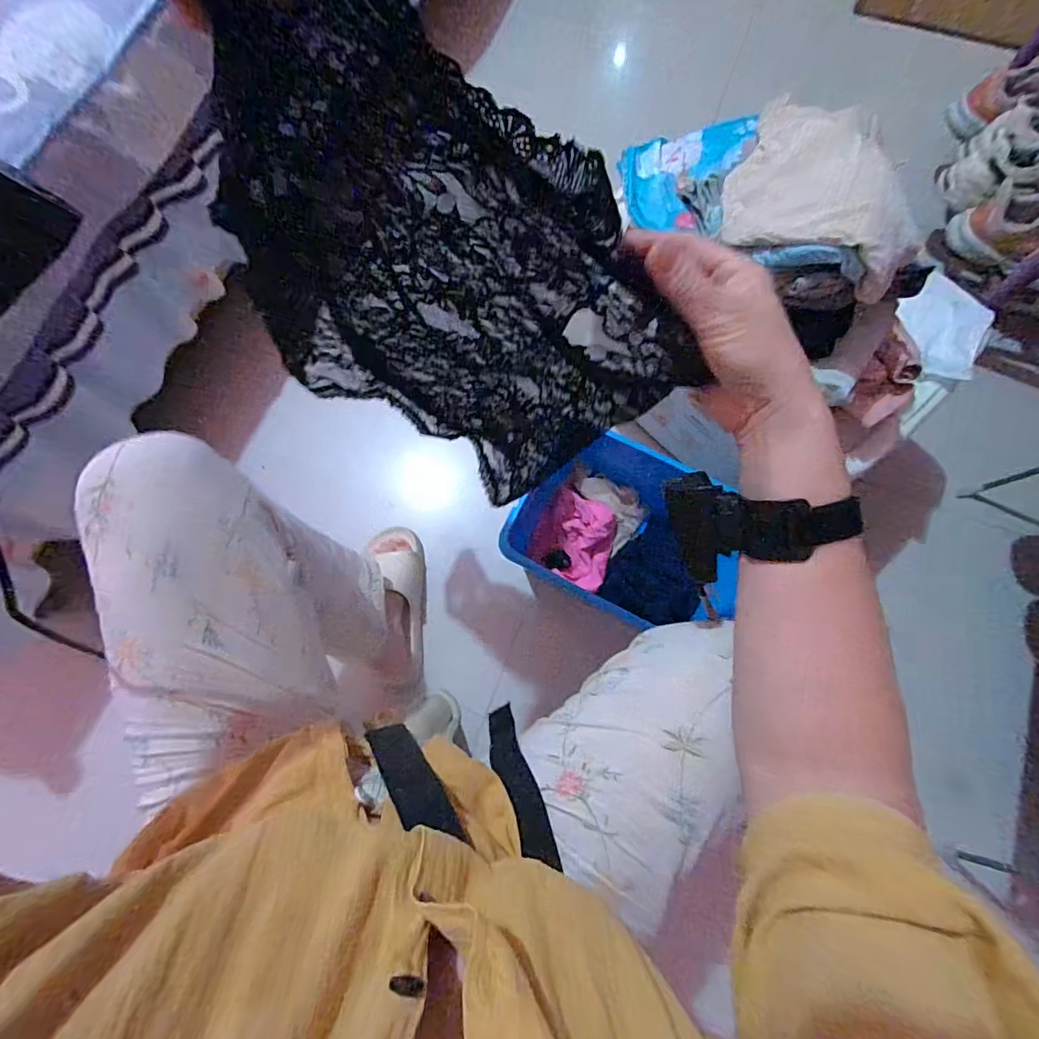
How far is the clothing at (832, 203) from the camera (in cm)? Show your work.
Edges: (731, 169), (920, 250)
Real size ≈ 18.4 cm
Size in pixels = sqrt((920 - 731)^2 + (250 - 169)^2) = 206 px
Focal length ≈ 480 px
Distance = focal length * real size / size in pixels = 480 * 18.4 / 206 = 42.9 cm
